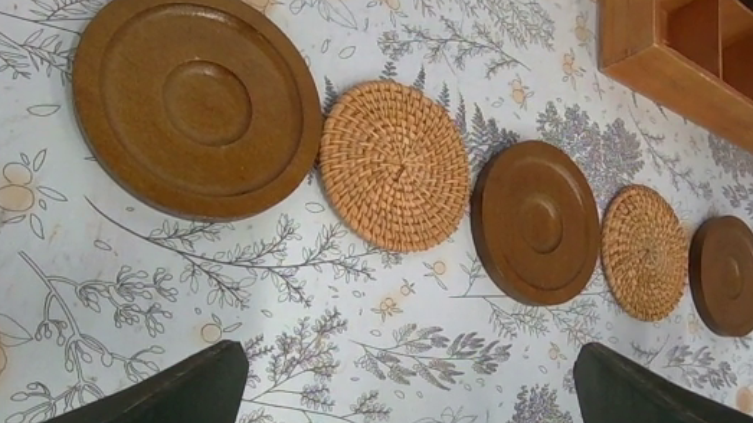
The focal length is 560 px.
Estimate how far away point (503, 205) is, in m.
0.352
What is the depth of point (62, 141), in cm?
22.9
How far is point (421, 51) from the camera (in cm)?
33.8
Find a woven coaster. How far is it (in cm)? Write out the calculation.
Pixel: (395, 170)
Edges: (394, 82), (394, 249)
Apparent span = 249 - 82 = 167 px
Actual span ≈ 9.5 cm
Depth = focal length × actual span / apparent span = 560 × 9.5 / 167 = 31.9 cm
